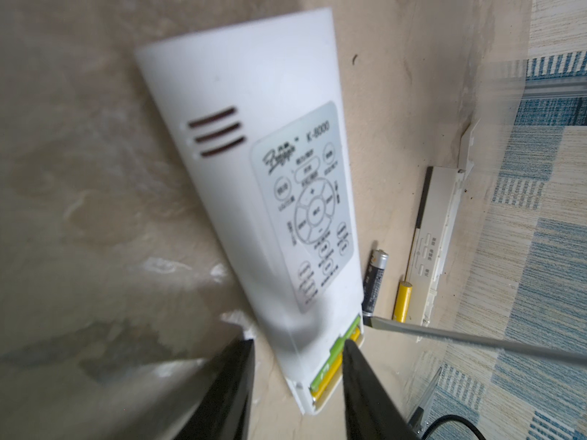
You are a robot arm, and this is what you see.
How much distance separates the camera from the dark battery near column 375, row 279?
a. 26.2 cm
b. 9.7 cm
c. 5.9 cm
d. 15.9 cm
d. 15.9 cm
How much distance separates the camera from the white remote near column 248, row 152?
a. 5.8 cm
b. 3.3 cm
a. 5.8 cm
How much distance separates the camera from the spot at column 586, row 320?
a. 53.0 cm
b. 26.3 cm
a. 53.0 cm
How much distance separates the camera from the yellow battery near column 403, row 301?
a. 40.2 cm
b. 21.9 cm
b. 21.9 cm
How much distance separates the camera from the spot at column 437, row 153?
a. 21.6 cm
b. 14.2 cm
a. 21.6 cm
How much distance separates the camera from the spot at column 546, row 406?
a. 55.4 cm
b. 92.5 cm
a. 55.4 cm
